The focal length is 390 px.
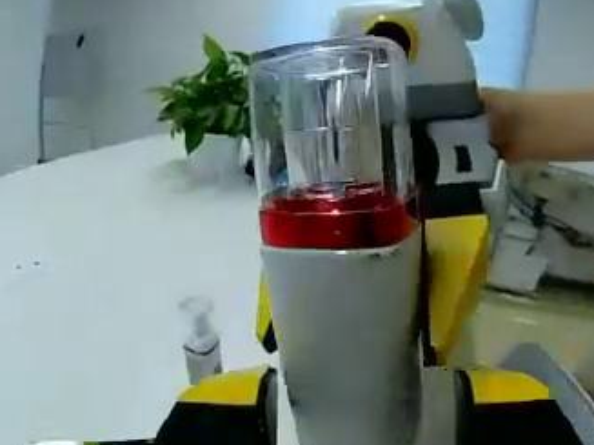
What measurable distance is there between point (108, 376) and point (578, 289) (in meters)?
2.63

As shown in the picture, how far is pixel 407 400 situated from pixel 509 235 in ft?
6.78

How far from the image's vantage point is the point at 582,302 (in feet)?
6.29

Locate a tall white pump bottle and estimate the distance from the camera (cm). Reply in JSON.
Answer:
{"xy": [344, 344], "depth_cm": 9.1}

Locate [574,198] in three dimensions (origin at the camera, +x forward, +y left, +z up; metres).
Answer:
(1.725, -1.531, 0.119)

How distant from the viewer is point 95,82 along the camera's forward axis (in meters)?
2.61

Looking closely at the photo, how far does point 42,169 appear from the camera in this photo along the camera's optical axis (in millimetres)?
978

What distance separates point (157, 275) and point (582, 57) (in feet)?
7.74

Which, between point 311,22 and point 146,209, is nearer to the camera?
point 146,209

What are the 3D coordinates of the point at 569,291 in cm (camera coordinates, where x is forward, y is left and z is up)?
(203.5, -176.7, -48.3)

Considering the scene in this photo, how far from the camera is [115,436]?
0.29m

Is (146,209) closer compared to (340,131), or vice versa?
(340,131)

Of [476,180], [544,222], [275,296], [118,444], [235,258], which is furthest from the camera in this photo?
[544,222]

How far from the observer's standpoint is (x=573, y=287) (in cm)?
198.6

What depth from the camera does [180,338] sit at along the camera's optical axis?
0.44 m

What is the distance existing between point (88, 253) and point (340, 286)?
2.064 ft

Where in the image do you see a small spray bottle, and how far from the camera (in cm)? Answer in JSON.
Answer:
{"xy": [202, 338], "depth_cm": 30.7}

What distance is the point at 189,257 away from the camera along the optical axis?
2.069 ft

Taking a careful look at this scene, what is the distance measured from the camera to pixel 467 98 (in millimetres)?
165
